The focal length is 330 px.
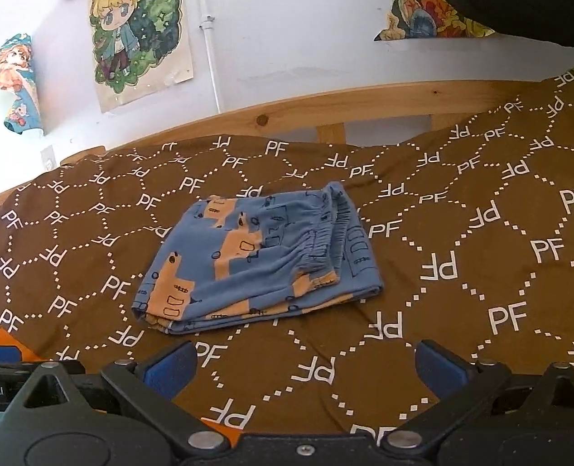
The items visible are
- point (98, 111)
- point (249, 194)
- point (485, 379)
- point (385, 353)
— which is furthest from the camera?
point (98, 111)

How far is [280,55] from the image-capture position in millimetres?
578

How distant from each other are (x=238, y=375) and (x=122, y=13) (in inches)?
31.53

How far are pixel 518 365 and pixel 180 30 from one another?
30.08 inches

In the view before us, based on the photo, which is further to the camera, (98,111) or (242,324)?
(98,111)

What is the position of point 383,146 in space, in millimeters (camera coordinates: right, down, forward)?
(153, -141, 517)

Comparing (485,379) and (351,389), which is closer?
(485,379)

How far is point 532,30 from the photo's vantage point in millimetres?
276

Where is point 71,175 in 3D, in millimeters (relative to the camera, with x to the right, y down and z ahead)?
(-363, -103, 482)

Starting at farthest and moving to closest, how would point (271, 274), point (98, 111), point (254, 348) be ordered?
1. point (98, 111)
2. point (271, 274)
3. point (254, 348)

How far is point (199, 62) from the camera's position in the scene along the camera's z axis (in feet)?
2.01

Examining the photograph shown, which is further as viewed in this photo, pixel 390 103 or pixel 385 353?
pixel 390 103

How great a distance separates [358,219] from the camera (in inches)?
13.14

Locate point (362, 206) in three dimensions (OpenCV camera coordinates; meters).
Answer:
(0.093, -0.034, 0.411)

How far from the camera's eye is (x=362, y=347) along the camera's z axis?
0.25 meters

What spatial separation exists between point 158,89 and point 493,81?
648 mm

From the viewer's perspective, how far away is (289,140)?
56.6 centimetres

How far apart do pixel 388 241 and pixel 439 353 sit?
0.717 ft

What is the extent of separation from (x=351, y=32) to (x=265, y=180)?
326 millimetres

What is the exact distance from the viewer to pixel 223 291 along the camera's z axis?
1.031 feet

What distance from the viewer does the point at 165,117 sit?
668mm

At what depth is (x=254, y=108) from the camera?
56.0 cm

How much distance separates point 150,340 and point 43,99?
2.773ft
